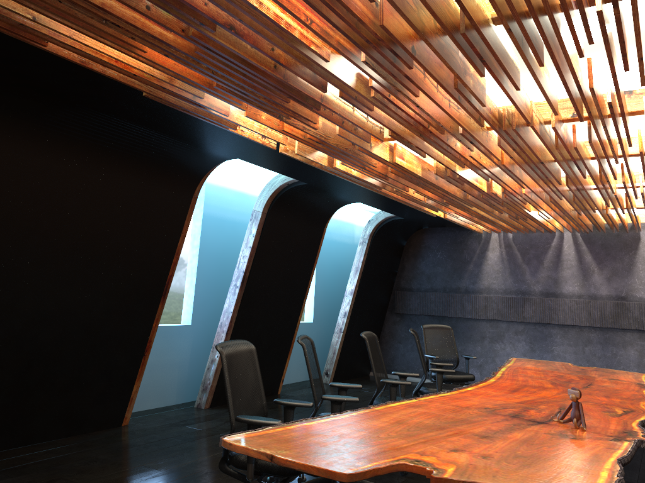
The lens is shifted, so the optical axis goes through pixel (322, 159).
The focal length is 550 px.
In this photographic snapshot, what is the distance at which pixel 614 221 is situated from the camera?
882cm

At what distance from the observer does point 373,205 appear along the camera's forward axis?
29.6 ft

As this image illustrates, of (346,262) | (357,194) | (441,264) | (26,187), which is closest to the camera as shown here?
(26,187)

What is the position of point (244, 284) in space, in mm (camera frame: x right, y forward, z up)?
(-1084, 7635, -1742)

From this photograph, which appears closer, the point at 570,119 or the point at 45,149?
the point at 570,119

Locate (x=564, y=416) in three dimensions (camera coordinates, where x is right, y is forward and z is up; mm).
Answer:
(1649, 3772, -1759)

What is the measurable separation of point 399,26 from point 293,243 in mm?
5824

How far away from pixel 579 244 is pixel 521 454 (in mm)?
7972

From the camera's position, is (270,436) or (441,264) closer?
(270,436)

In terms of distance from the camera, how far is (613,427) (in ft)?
12.1

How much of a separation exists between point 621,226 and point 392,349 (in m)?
4.98

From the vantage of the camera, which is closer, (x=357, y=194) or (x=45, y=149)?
(x=45, y=149)

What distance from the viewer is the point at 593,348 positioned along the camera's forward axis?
953 cm

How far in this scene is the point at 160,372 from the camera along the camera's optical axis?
292 inches

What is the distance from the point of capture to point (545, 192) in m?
6.58

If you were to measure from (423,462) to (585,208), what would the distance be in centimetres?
578

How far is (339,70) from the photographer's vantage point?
3.50m

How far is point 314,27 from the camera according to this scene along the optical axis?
2878 mm

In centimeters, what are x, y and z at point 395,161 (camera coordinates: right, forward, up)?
(74, 555, -3)

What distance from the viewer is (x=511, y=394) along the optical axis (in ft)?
16.0

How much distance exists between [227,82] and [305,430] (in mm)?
2184

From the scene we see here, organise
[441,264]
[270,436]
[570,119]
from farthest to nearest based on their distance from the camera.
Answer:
[441,264]
[570,119]
[270,436]

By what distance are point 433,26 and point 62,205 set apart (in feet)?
12.9
